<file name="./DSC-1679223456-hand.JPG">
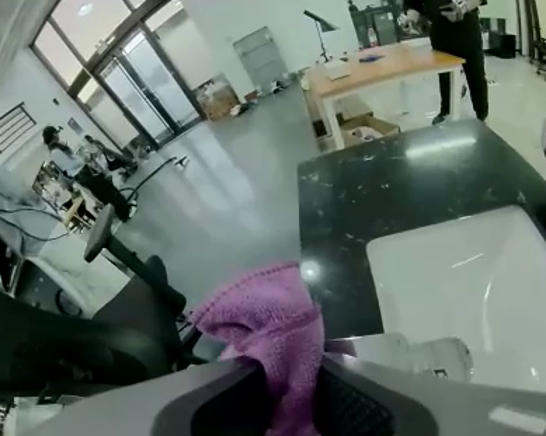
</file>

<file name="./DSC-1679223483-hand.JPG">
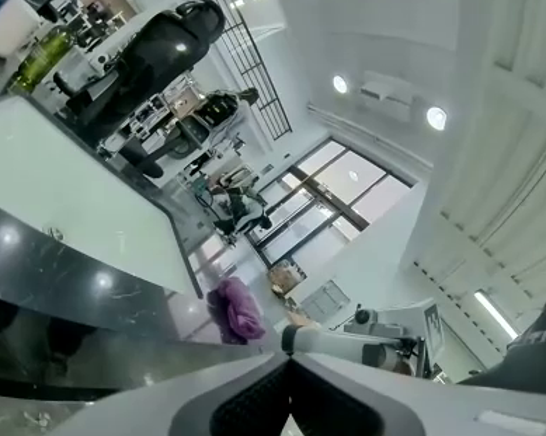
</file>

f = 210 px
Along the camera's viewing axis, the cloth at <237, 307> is 0.4 m out.
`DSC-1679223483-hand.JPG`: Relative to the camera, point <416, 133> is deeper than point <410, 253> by 1.2 m.
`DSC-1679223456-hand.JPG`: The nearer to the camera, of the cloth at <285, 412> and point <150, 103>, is the cloth at <285, 412>.
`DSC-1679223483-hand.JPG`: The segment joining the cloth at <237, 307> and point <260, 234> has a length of 5.5 m.
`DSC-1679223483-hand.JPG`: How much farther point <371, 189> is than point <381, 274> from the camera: 1.5 m.
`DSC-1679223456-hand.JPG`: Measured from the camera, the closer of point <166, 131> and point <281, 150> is point <281, 150>.
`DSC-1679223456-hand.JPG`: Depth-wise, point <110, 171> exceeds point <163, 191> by 1.4 m.
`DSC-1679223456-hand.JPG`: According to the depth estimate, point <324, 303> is 0.3 m from the camera.
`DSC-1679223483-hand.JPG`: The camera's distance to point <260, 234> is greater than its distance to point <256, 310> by 5.5 m.
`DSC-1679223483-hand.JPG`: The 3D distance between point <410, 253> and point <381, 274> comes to 0.8 m.
